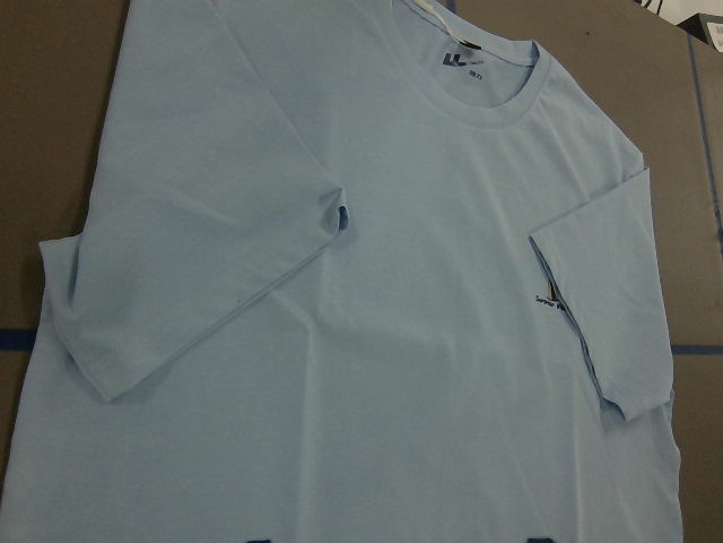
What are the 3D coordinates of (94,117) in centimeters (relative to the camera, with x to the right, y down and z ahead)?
(-13.9, -8.2, 27.3)

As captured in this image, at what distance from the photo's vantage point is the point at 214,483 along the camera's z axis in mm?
269

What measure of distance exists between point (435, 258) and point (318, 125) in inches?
4.81

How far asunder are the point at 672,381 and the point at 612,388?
3.63 inches

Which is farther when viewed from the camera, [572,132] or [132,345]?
[572,132]

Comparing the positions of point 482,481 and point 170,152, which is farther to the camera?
point 482,481

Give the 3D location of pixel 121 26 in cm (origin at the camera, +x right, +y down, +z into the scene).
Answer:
(-13.3, -13.7, 28.9)

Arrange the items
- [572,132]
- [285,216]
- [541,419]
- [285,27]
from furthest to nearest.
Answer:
[572,132]
[541,419]
[285,27]
[285,216]

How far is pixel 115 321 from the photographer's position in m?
0.252

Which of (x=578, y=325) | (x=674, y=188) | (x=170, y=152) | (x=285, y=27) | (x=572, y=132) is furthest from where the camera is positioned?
(x=674, y=188)

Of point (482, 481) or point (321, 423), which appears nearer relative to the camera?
point (321, 423)

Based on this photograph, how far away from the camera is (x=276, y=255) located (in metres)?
0.309

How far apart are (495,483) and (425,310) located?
13.0 cm

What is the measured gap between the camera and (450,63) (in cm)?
42.2

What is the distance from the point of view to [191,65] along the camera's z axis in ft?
1.004

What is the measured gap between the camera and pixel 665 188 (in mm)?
563

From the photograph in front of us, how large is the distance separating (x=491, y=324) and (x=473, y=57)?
222 mm

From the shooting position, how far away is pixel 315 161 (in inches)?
13.26

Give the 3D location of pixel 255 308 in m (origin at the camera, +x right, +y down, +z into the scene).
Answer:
(-0.060, 0.019, 0.298)

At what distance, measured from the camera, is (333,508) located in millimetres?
300

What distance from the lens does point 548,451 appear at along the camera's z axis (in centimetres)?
39.7

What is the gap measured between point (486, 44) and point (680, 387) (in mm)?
373

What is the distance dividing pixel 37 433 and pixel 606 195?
48.0cm
